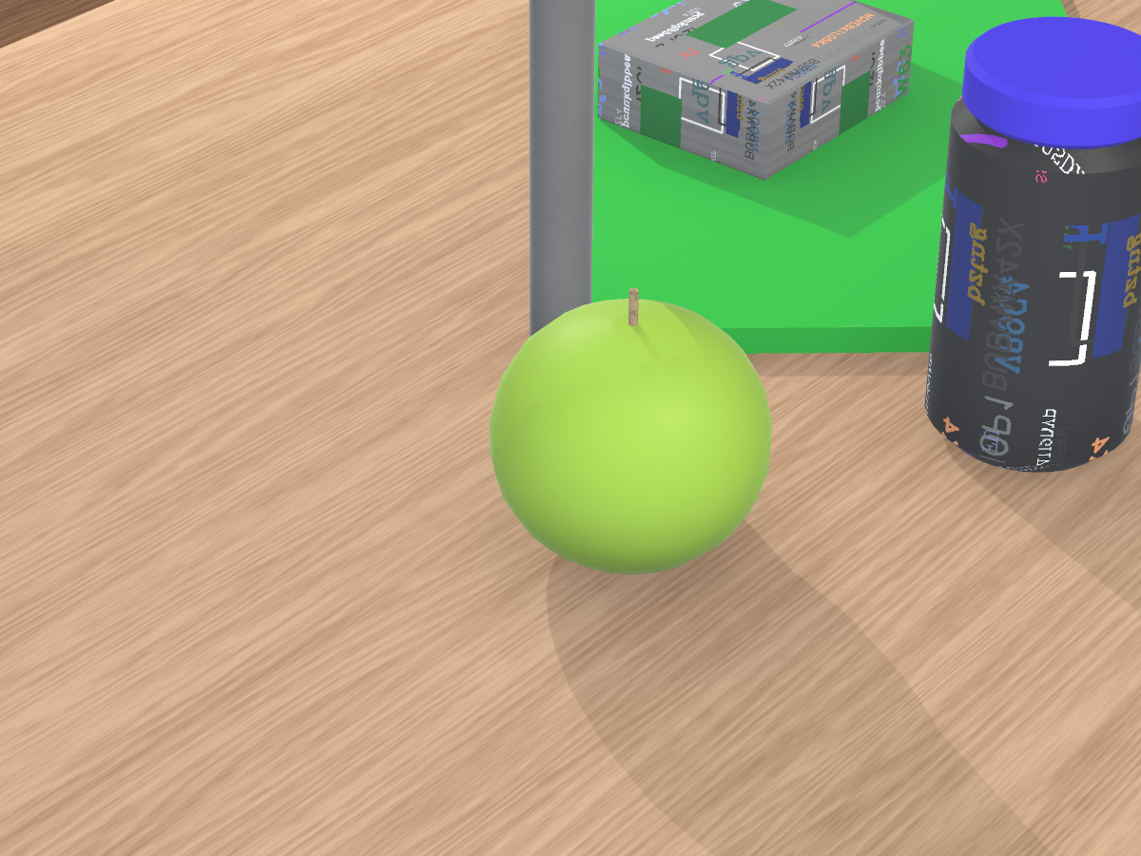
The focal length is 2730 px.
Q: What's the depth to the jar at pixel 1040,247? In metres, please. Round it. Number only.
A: 0.74
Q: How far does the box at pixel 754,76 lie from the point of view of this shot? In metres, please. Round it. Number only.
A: 0.92
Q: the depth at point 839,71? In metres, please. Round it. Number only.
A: 0.93
